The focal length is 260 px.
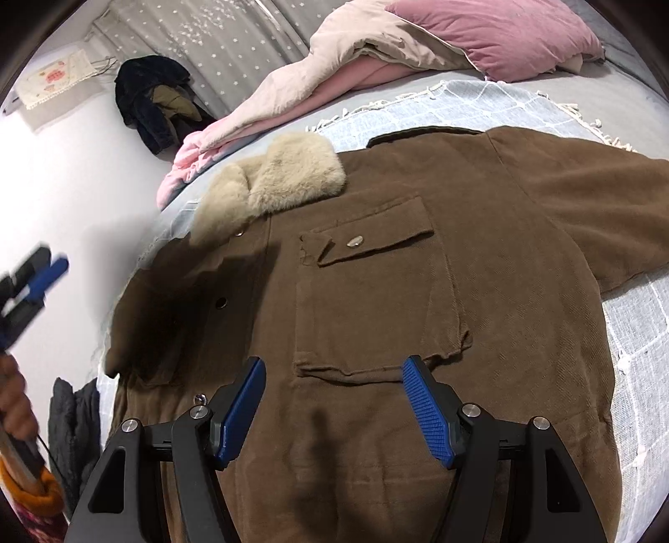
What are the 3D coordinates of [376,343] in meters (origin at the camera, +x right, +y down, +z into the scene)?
(0.027, 0.036, 0.166)

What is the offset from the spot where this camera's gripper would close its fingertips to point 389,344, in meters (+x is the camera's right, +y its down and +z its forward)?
(0.033, -0.001, 0.032)

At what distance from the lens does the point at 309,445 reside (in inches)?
5.70

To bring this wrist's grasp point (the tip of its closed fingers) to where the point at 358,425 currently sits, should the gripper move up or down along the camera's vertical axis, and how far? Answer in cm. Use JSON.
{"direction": "down", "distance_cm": 4.6}

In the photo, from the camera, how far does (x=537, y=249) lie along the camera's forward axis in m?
0.14

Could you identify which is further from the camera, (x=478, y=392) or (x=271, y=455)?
(x=271, y=455)

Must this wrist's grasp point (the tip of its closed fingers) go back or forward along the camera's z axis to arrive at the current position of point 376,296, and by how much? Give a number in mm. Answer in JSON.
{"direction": "forward", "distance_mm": 52}

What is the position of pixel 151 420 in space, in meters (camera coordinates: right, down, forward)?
(-0.230, 0.164, 0.229)

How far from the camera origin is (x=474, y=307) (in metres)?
0.15

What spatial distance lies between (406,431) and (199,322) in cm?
24.6

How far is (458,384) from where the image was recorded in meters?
0.13

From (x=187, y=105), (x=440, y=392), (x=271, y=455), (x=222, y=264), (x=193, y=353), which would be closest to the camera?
(x=440, y=392)

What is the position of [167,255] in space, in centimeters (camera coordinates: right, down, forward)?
(-28.9, -5.8, 37.1)

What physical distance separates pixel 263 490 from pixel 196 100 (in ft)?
7.66

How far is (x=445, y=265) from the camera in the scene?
0.17m

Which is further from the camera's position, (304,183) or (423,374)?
(304,183)

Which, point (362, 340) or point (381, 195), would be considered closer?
point (362, 340)

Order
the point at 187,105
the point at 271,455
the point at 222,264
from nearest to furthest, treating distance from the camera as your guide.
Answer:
the point at 271,455 < the point at 222,264 < the point at 187,105

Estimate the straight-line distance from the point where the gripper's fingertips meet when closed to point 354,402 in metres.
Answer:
0.04

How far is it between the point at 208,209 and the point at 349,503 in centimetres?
39.6

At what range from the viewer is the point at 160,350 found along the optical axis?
278mm

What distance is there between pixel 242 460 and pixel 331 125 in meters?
0.56

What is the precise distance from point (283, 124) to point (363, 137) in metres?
0.42

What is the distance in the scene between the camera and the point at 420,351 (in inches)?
5.86

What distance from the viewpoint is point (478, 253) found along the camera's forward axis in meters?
0.16

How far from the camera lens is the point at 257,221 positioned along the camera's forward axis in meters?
0.31

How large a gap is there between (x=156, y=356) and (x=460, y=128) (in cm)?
46.4
